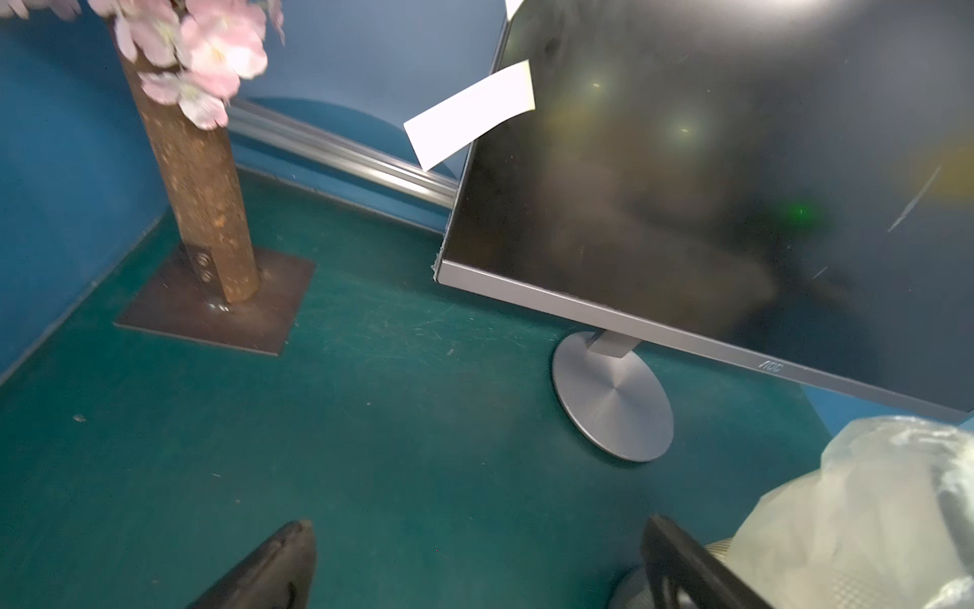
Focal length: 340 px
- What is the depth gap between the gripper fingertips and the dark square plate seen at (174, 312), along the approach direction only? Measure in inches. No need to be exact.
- 10 inches.
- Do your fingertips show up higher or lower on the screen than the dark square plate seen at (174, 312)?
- The fingertips are lower in the 2D image.
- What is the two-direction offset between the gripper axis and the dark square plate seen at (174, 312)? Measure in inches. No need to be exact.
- Move 12 inches left and 2 inches down.
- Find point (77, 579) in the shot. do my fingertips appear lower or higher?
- The fingertips are higher in the shot.
